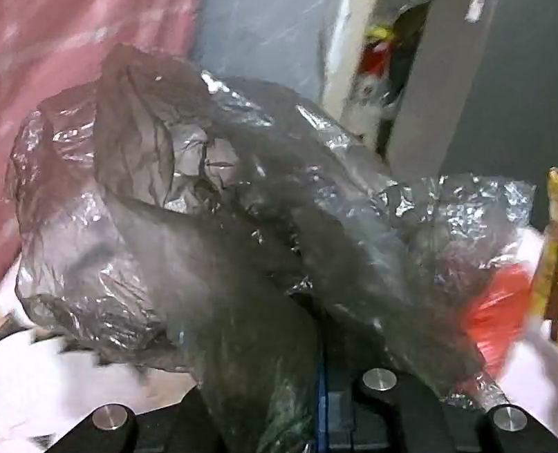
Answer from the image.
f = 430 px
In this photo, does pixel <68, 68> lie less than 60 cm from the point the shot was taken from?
Yes.

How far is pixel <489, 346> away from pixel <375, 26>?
169.5 cm.

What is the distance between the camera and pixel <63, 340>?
19.9 cm.

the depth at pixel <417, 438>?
6.5 cm.

